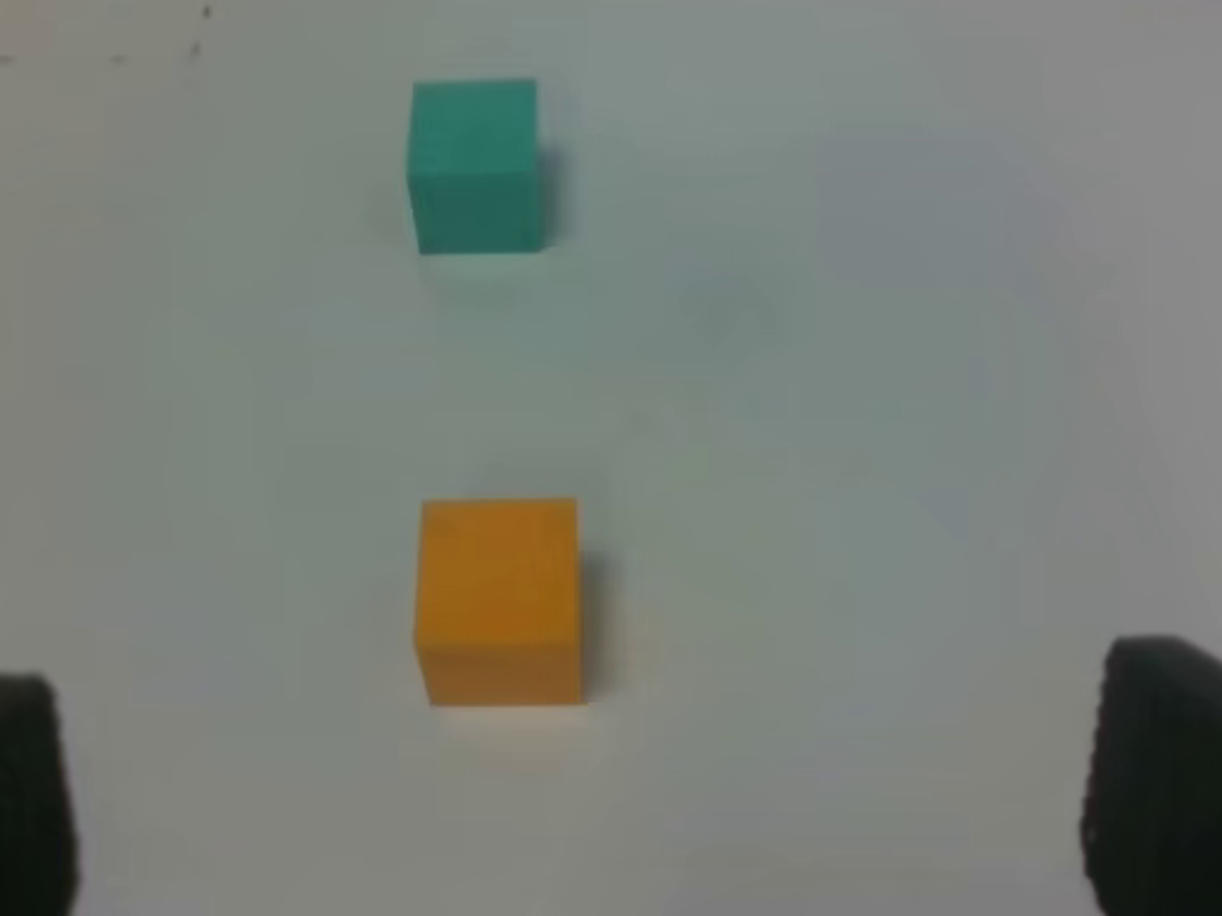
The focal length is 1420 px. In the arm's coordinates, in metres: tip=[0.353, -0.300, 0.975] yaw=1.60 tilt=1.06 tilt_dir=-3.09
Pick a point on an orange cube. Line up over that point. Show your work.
Orange cube: at (501, 601)
Spot straight below the gripper: below the image
Gap right in the image ≈ -0.014 m
Gap up in the image ≈ 0.122 m
Image right, in the arm's axes = (cos(yaw), sin(yaw)) = (cos(1.60), sin(1.60)) = (-0.029, 1.000)
Image up, in the arm's axes = (-sin(yaw), cos(yaw)) = (-1.000, -0.029)
Move = gap right · image right + gap up · image up = -0.014 · (-0.029, 1.000) + 0.122 · (-1.000, -0.029) = (-0.122, -0.018) m
New position = tip + move = (0.353, -0.300) + (-0.122, -0.018) = (0.231, -0.318) m
Length of the move = √((-0.122)² + (-0.018)²) = 0.123 m
Lined up before the move (within 0.02 m)? 0.123 ≥ 0.02, so no
